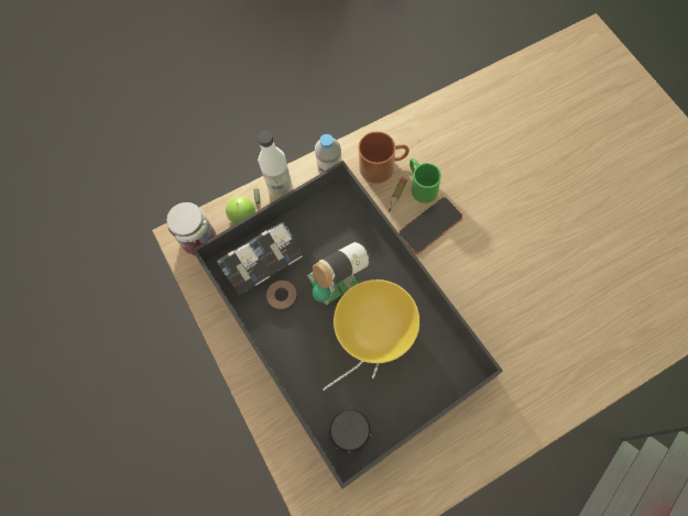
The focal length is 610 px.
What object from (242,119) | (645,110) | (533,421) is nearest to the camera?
(533,421)

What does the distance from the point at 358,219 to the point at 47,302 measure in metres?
1.510

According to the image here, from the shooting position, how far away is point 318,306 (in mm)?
1380

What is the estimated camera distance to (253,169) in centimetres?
255.1

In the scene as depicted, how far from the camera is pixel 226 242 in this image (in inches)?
55.63

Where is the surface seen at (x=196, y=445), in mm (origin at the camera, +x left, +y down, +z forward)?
(517, 658, 2175)

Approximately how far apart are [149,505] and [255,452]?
389 millimetres

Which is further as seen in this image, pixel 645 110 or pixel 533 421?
pixel 645 110

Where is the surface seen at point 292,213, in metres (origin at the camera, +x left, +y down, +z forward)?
(0.123, -0.105, 1.464)

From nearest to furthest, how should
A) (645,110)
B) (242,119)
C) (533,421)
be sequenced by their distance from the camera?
1. (533,421)
2. (645,110)
3. (242,119)

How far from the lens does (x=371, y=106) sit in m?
2.639

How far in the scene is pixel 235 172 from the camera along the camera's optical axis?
2551mm

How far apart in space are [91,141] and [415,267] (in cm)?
183.0

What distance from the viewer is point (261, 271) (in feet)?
4.500

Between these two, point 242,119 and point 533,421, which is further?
point 242,119

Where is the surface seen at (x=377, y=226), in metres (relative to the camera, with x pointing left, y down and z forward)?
(-0.079, -0.076, 1.443)

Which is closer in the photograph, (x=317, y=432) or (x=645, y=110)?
(x=317, y=432)

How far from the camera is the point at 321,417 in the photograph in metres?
1.294

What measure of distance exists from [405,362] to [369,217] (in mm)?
358

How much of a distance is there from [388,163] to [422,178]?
113 mm

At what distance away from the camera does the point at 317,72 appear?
271.2cm

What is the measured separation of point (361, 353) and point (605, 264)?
2.005 ft

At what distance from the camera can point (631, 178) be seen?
4.799ft
